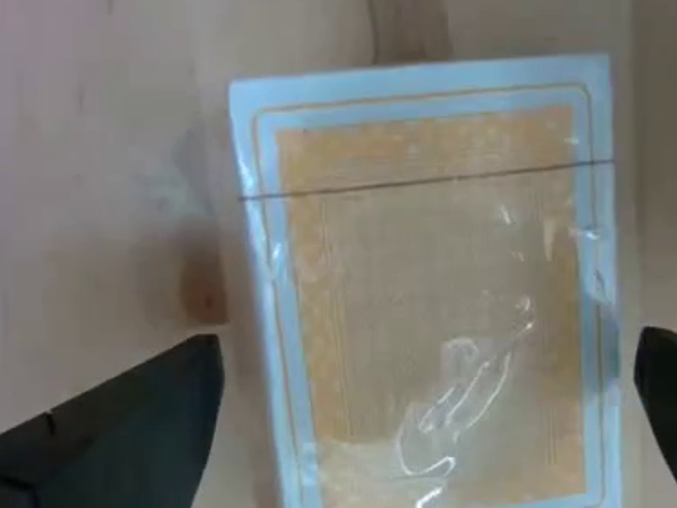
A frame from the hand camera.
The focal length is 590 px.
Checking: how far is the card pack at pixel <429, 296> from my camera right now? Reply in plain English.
The distance from the camera to the card pack at pixel <429, 296> is 10.5 cm.
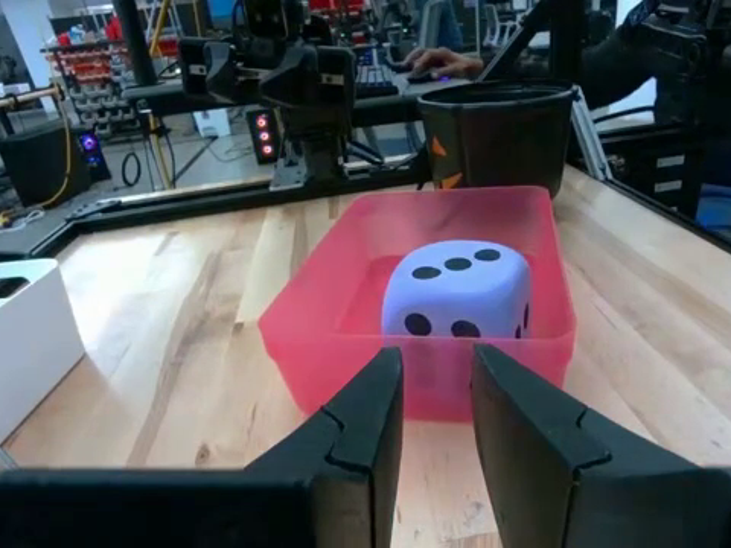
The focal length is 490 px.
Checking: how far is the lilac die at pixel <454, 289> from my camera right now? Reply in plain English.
The distance from the camera to the lilac die at pixel <454, 289> is 27.8 cm.
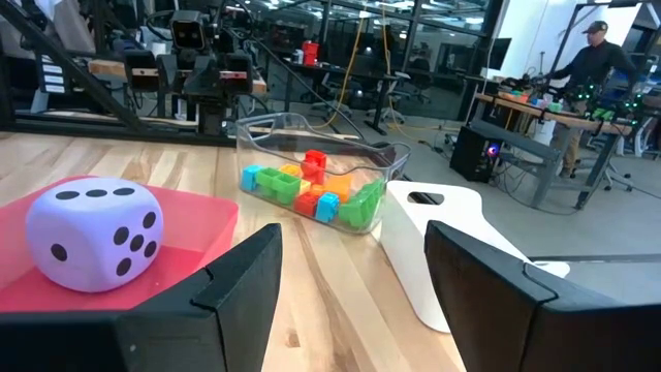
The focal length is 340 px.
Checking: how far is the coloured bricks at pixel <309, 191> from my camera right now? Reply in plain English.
The distance from the camera to the coloured bricks at pixel <309, 191> is 49.5 cm.
